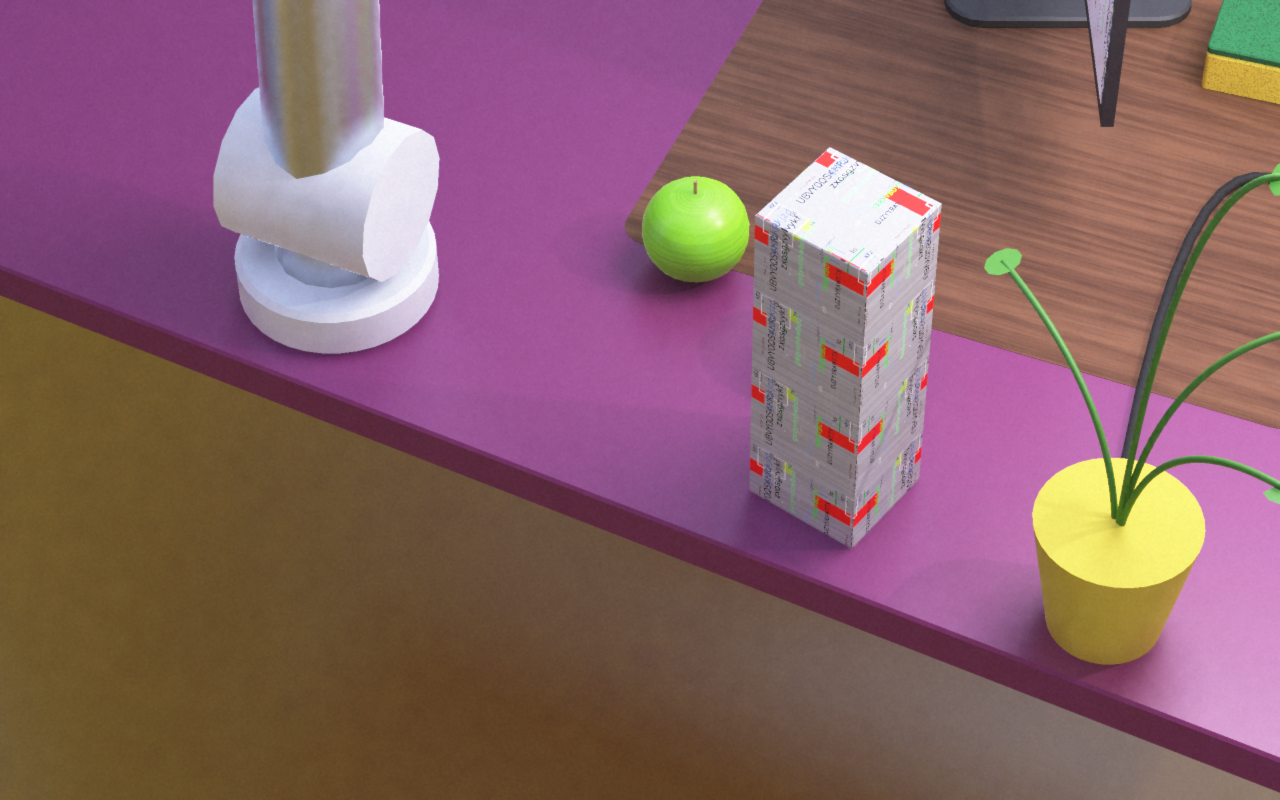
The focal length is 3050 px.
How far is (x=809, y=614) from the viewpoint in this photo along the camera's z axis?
2570 mm

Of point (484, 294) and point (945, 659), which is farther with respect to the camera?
point (484, 294)

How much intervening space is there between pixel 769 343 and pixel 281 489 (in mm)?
1048

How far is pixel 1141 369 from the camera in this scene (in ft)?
6.116

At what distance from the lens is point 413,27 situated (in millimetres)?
2101

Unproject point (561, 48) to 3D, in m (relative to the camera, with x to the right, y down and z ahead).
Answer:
(-0.054, -0.240, 2.084)

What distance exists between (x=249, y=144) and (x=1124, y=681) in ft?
1.986

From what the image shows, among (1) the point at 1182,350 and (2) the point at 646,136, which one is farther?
(2) the point at 646,136

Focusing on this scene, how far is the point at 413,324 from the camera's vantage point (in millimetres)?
1899

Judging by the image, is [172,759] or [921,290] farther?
[172,759]

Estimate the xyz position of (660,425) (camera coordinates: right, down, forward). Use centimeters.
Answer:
(1.2, 1.5, 184.5)

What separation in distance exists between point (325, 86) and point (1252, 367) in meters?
0.590

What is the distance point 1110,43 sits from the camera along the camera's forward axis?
1.853 metres

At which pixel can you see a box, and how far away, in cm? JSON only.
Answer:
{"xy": [841, 344], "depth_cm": 166.3}

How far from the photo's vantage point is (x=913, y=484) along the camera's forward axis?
1809 millimetres

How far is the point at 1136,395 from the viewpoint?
1848mm

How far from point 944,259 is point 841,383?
0.279 m

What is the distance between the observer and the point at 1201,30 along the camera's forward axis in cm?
208.8
